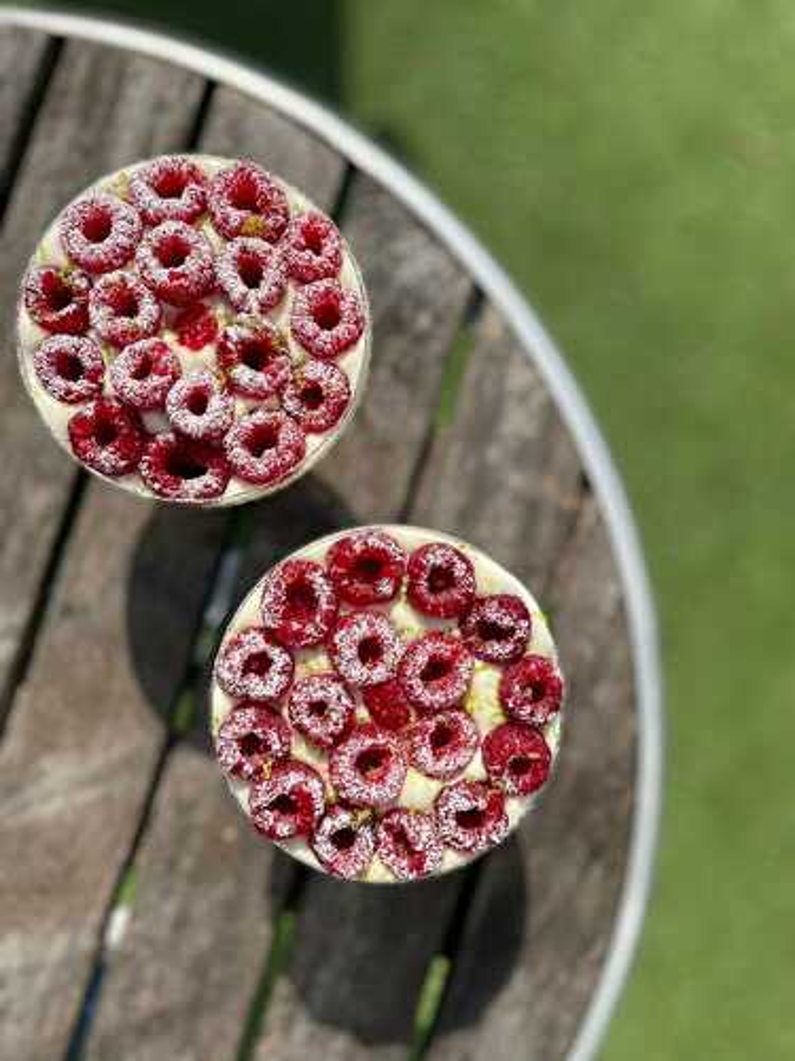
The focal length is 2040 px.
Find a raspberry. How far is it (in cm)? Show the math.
Position in the image: (183, 470)
Endpoints: (140, 459), (227, 480)
Size in pixels = √((227 − 140)² + (480 − 459)²) = 89 px
True size ≈ 2.1 cm
Distance = focal length × true size ÷ size in pixels = 2040 × 2.1 ÷ 89 = 48.1 cm
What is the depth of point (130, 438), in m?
0.48
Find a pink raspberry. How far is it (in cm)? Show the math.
Position in the image: (299, 603)
Endpoints: (295, 561), (304, 648)
Size in pixels = √((304 − 295)² + (648 − 561)²) = 87 px
True size ≈ 2.1 cm
Distance = focal length × true size ÷ size in pixels = 2040 × 2.1 ÷ 87 = 49.2 cm
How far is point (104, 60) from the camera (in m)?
0.54
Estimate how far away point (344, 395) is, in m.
0.49
